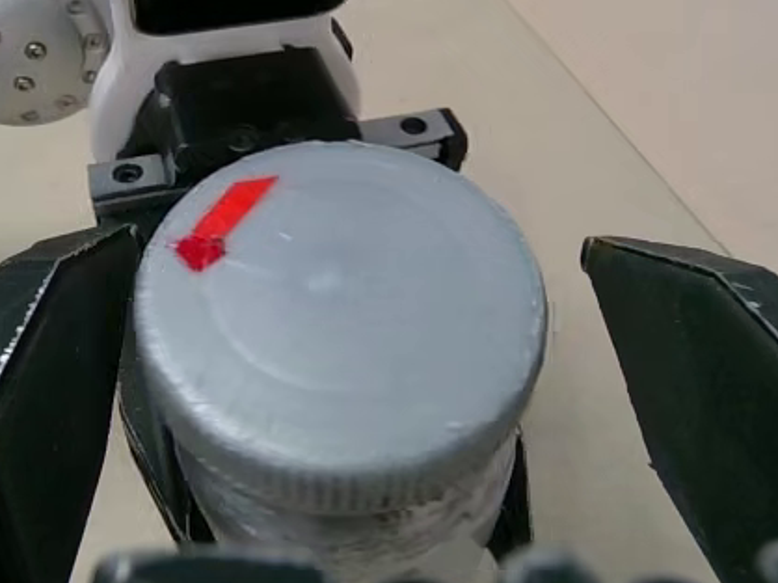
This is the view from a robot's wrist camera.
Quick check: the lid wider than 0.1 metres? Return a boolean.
false
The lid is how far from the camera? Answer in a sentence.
I'd estimate 0.082 metres.
